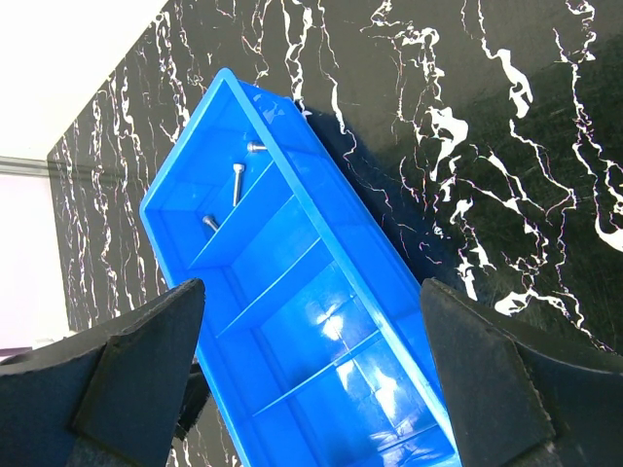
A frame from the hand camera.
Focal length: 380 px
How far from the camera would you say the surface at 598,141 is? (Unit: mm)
236 millimeters

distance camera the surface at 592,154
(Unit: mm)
238 millimeters

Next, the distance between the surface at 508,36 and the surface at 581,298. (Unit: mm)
186 millimeters

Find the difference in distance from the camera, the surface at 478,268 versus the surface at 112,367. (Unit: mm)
195 millimeters

